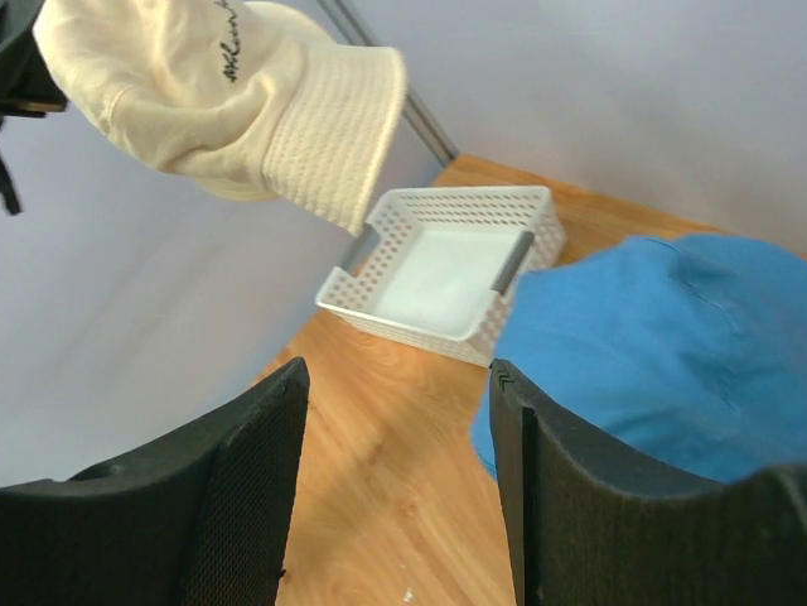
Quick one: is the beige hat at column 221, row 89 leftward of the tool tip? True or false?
true
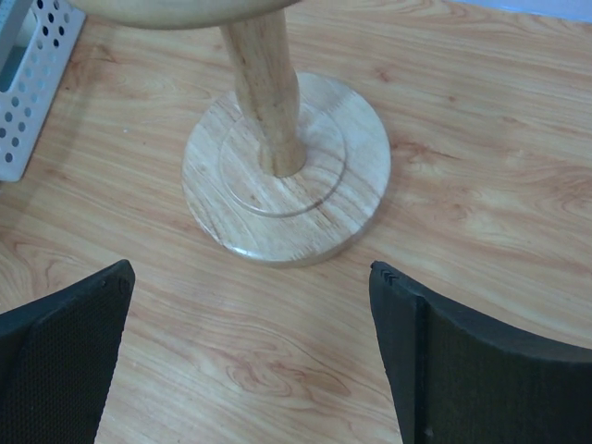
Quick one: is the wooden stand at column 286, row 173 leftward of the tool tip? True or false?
false
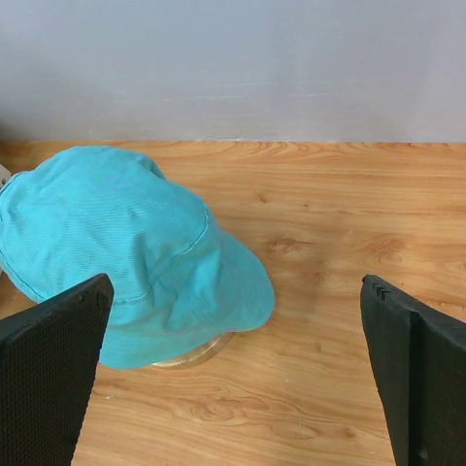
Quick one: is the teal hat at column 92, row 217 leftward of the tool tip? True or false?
true
